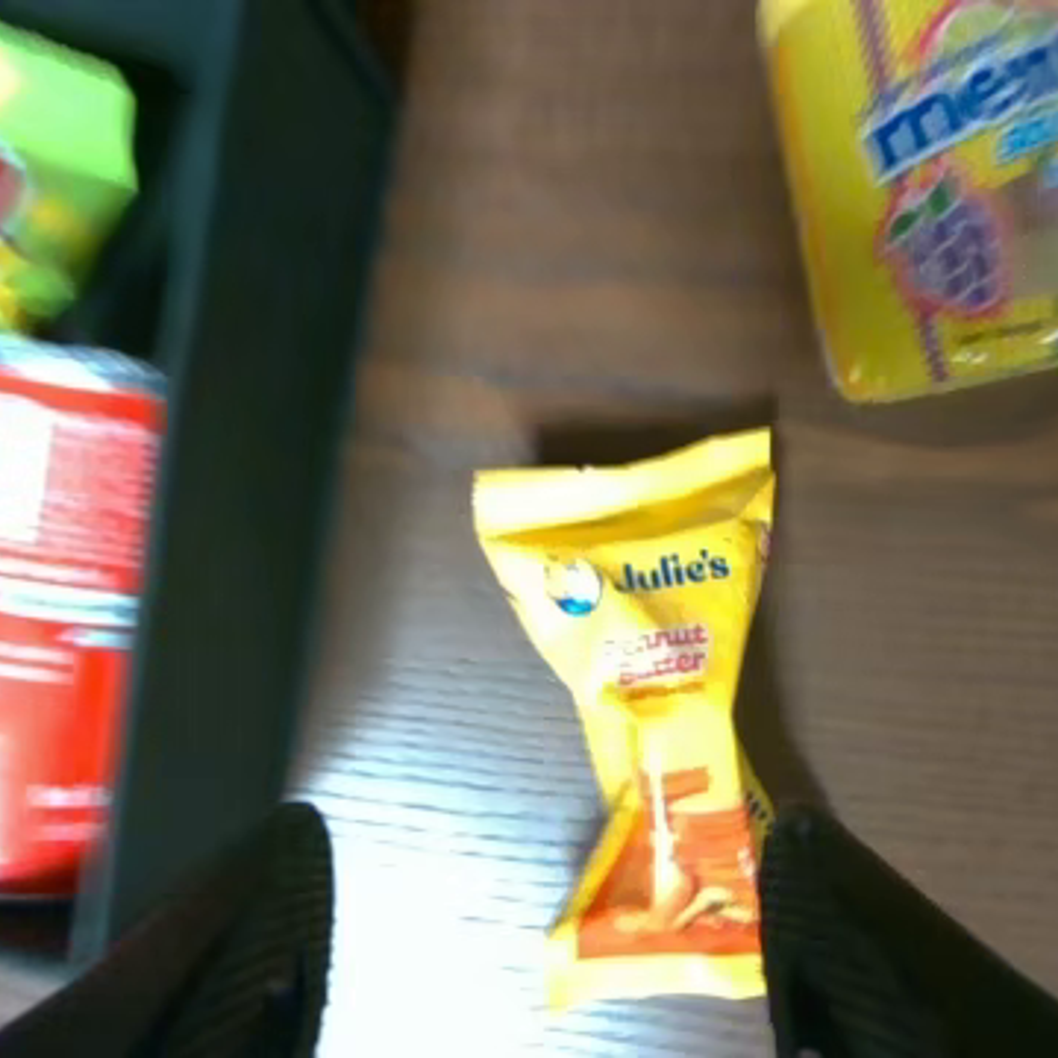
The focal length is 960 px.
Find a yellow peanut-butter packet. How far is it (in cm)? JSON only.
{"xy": [653, 706], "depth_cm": 20.0}
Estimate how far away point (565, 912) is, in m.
0.215
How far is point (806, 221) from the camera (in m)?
0.183
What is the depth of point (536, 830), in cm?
22.9
